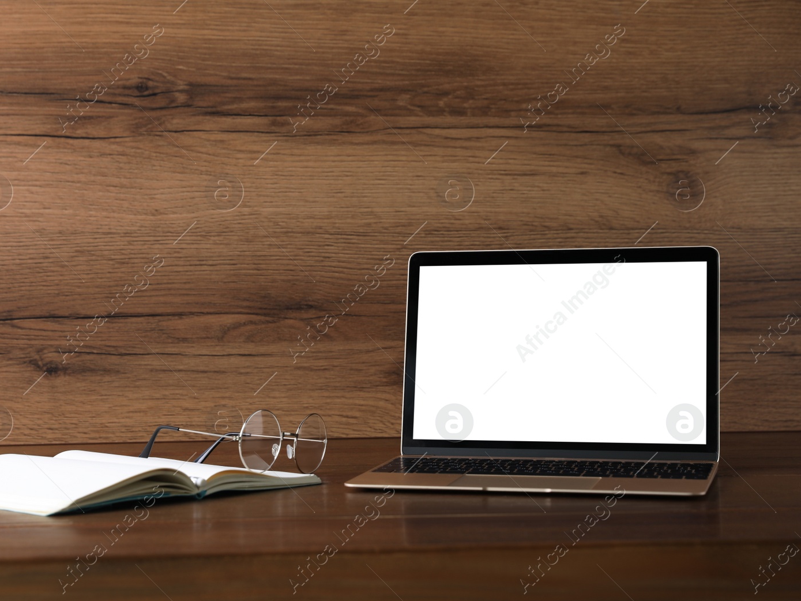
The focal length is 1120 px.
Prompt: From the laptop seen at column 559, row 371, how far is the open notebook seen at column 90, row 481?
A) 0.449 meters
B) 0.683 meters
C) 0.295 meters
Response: A) 0.449 meters

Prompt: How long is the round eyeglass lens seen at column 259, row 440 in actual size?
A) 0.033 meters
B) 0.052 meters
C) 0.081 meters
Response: B) 0.052 meters

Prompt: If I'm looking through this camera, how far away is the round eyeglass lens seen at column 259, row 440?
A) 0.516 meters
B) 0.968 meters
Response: B) 0.968 meters

